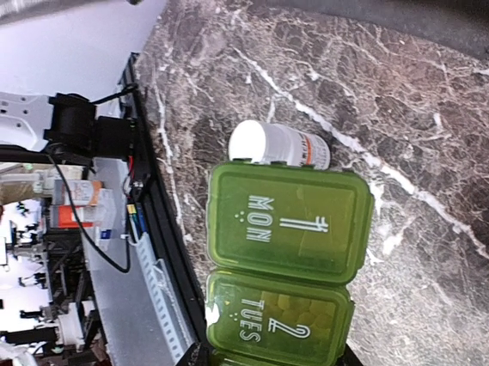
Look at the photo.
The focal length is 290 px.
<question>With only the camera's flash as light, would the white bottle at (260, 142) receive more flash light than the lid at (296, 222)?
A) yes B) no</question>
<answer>B) no</answer>
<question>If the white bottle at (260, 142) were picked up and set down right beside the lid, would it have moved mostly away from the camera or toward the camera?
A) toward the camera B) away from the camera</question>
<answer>A) toward the camera</answer>
